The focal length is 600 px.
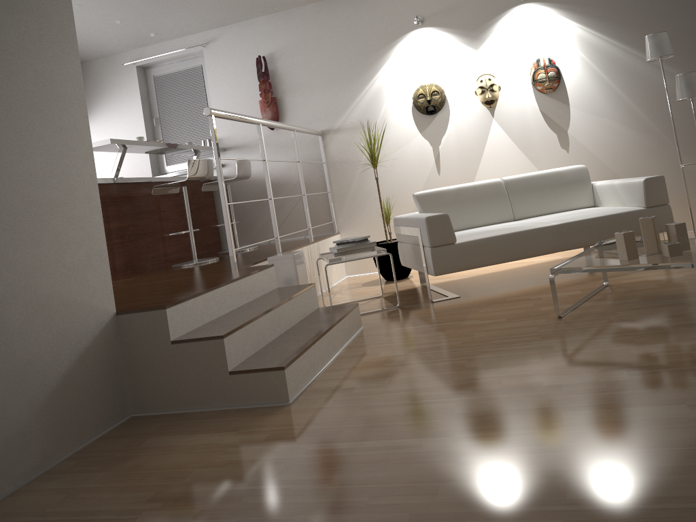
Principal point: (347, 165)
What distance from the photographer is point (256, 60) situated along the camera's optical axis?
6.18 m

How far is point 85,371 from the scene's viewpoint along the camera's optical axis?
7.83ft

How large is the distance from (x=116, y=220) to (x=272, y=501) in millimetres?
3522

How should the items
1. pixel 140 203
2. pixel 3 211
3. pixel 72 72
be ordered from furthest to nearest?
pixel 140 203, pixel 72 72, pixel 3 211

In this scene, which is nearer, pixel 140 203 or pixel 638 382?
pixel 638 382

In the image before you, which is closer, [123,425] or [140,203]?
[123,425]

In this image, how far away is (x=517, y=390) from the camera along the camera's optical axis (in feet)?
7.00

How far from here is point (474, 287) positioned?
425 cm

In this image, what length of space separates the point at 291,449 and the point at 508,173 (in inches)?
161

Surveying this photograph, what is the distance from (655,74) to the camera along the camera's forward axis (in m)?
5.23

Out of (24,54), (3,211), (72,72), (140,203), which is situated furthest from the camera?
(140,203)

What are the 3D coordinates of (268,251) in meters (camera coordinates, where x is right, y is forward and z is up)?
(-0.67, 4.96, -0.71)

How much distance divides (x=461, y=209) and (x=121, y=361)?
2.74 metres

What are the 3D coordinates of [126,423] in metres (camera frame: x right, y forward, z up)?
(-0.93, 2.49, -1.08)

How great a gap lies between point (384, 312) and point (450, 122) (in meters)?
2.38

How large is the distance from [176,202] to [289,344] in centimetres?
314

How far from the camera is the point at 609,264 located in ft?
9.59

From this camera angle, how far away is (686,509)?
4.20ft

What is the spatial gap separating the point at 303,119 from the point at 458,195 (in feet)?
6.97

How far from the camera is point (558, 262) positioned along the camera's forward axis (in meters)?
4.73

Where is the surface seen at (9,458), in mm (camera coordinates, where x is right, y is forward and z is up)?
(-1133, 1990, -978)

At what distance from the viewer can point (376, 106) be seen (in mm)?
5902

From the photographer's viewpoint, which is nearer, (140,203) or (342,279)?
(140,203)
